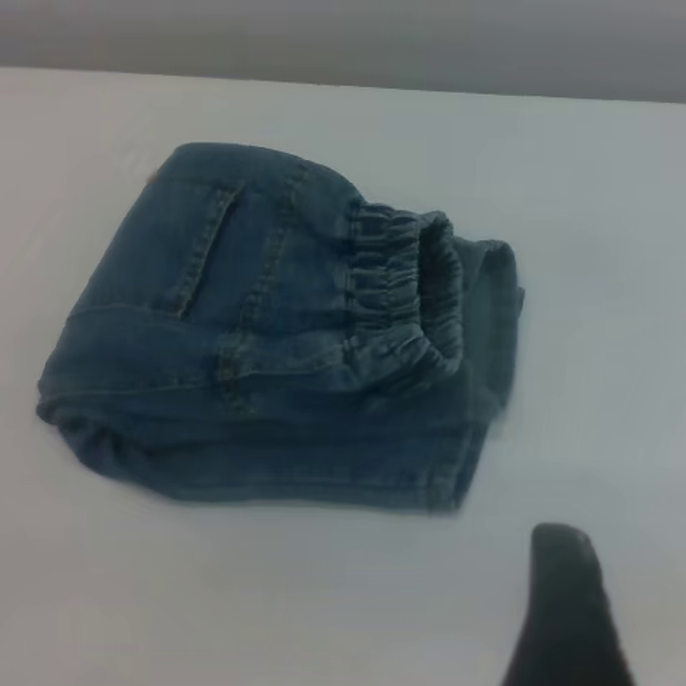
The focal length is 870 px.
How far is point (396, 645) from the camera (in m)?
0.427
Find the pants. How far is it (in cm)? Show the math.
Location: (275, 327)
Opposite edges: (229, 500), (353, 187)
Size in pixels = √((353 − 229)² + (500 − 187)²) = 337 px
Real size ≈ 18.5 cm
Distance from the camera = focal length × real size ÷ size in pixels = 870 × 18.5 ÷ 337 = 47.8 cm
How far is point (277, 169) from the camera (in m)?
0.501
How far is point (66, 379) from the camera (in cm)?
44.0
